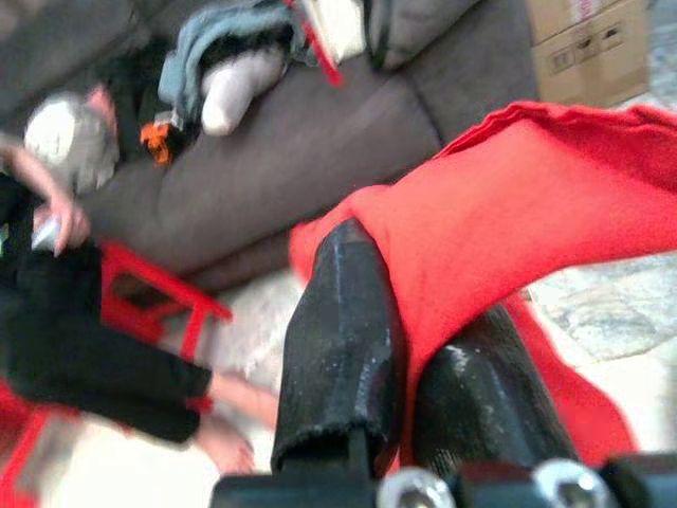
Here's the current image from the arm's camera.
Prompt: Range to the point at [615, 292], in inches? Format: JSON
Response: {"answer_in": 30.4}

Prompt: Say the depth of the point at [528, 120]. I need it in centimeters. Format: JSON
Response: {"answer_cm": 6.7}

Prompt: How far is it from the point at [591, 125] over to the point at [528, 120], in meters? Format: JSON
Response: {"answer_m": 0.009}

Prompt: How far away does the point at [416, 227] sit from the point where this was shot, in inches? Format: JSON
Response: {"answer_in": 2.5}

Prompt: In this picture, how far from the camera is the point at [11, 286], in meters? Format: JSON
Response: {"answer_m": 0.791}

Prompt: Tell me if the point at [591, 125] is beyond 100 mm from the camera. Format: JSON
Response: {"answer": false}

